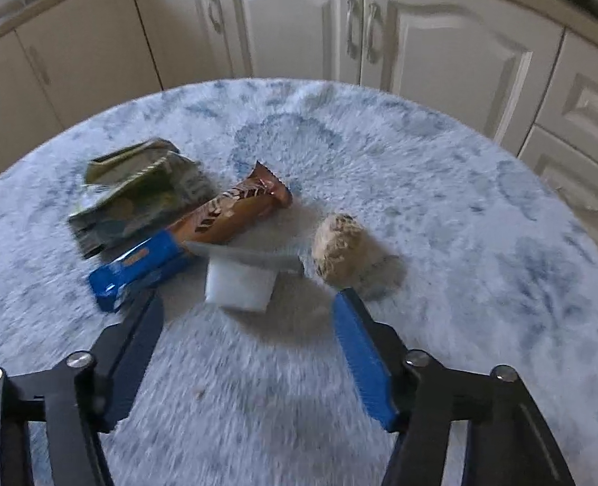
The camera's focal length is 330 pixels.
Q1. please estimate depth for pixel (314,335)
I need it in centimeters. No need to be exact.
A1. 14

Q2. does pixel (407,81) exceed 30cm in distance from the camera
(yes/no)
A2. yes

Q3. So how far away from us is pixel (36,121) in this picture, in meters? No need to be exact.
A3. 0.74

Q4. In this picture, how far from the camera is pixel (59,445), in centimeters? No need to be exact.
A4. 4

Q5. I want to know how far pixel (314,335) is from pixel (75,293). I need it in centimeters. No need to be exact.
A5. 13

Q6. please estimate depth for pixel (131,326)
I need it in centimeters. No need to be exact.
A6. 8

